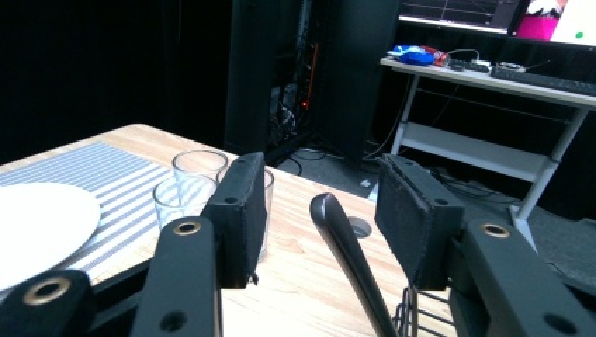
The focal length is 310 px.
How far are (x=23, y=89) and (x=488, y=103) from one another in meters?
2.10

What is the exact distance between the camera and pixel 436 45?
1.65 m

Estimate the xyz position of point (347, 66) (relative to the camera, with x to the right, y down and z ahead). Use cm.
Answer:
(29.0, -58.1, 173.8)

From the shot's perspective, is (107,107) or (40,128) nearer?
(40,128)

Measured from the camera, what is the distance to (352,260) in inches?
4.62

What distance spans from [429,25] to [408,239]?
1.75 metres

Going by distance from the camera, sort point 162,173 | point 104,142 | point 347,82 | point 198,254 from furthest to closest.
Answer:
1. point 347,82
2. point 104,142
3. point 162,173
4. point 198,254

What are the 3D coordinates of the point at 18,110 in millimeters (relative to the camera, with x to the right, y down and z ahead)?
(-1008, -212, 1101)

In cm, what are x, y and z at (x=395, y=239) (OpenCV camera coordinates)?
(3.0, 2.1, 9.1)

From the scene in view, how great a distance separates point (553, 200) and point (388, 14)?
4.681ft

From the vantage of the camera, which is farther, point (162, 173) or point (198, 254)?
point (162, 173)

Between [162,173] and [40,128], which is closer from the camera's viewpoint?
[162,173]

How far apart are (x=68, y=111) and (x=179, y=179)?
1.24 meters

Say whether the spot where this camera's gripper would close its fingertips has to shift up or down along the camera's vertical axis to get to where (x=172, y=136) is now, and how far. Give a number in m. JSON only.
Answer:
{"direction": "up", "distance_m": 0.075}

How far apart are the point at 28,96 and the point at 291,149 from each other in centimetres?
132.4

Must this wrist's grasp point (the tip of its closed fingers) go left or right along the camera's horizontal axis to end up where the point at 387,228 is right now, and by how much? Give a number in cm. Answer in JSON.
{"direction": "right", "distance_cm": 2.0}

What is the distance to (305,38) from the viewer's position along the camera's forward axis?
6.261 ft

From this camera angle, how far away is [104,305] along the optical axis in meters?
0.06

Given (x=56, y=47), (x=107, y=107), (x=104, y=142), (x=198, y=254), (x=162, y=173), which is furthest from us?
(x=107, y=107)

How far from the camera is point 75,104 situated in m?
1.25

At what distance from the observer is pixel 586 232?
1.66 meters

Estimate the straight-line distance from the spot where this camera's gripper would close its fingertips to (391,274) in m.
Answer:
0.32

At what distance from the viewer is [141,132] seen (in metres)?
0.66

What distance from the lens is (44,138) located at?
47.21 inches

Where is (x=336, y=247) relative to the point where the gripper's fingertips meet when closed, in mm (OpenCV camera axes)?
(6, 23, 2)

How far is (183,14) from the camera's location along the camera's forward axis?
1351 millimetres

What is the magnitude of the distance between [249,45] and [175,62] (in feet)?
1.19
